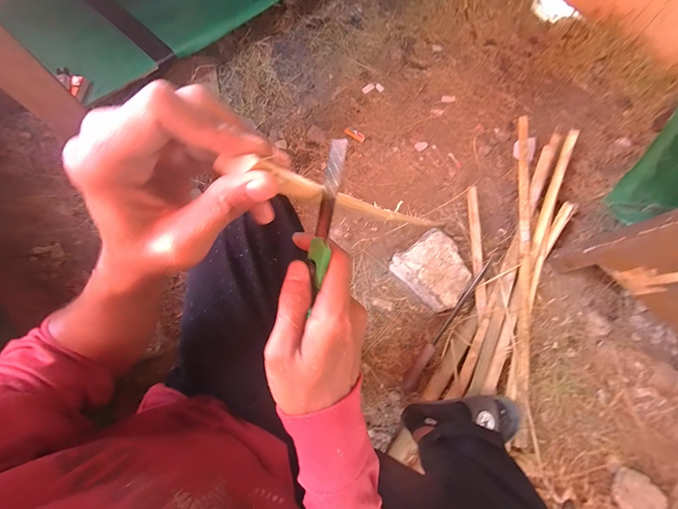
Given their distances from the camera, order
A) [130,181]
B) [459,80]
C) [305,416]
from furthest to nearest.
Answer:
[459,80], [305,416], [130,181]

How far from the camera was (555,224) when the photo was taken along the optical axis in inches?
36.54

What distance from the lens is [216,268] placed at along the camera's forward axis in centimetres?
37.6

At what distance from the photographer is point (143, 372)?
76.4 centimetres

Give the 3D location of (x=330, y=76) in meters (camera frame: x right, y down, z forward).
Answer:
(-0.031, -0.649, 1.118)

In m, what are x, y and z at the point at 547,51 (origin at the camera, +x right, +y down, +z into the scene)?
(0.827, -0.801, 1.215)

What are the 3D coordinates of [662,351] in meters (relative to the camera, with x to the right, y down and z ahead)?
(0.969, 0.291, 0.917)

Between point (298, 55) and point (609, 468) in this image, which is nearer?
point (609, 468)

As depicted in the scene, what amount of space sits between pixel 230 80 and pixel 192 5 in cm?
30.4

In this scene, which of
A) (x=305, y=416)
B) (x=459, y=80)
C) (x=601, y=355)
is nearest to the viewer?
(x=305, y=416)

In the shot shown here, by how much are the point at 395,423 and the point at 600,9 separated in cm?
172.7

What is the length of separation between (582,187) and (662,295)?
0.446 meters

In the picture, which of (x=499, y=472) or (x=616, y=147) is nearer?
(x=499, y=472)

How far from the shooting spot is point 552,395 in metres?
0.808

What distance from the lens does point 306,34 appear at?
1.139 metres

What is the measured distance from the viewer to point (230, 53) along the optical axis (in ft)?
3.252

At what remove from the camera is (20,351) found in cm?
27.2

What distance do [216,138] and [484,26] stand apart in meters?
1.543

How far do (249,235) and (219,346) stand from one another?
160 mm

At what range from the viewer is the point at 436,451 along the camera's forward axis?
539mm

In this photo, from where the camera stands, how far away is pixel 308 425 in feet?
0.657

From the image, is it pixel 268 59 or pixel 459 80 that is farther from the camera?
pixel 459 80

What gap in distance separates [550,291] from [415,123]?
701mm
